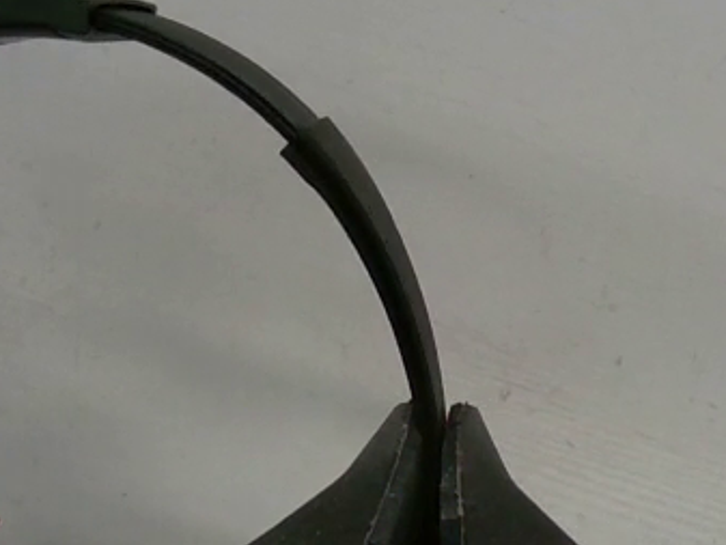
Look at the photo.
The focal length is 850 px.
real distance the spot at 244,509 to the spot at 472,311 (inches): 4.6
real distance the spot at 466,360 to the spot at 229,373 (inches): 3.7
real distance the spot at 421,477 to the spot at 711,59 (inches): 12.3
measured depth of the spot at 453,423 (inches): 5.1
